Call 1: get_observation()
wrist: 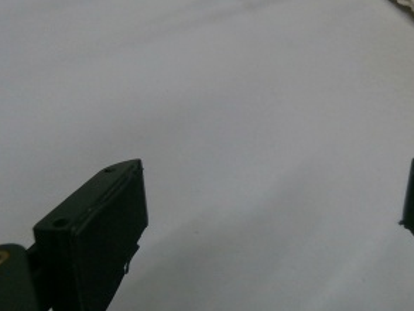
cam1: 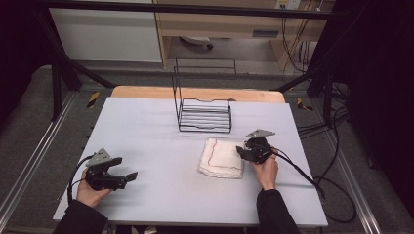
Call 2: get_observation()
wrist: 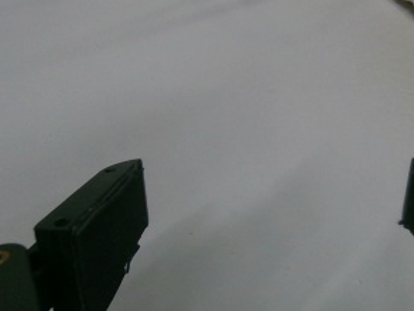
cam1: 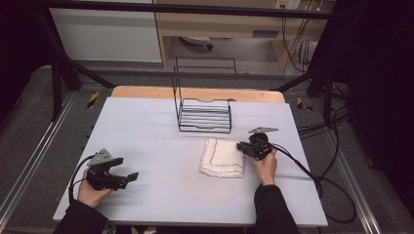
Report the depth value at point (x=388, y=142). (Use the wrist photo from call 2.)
0.158 metres.

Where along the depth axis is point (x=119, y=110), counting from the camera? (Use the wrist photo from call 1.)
0.168 metres.

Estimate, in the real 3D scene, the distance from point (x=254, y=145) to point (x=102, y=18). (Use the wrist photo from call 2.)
0.137 metres.

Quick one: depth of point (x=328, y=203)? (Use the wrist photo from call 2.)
0.136 metres.

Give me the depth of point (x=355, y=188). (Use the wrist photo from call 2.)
0.141 metres.

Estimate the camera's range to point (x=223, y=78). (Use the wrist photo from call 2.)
0.182 metres.

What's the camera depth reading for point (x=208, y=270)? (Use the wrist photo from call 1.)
0.121 metres.

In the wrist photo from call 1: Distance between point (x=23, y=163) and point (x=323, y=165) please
0.143 metres.

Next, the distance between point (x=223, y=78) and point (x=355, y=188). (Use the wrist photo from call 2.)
0.096 metres.

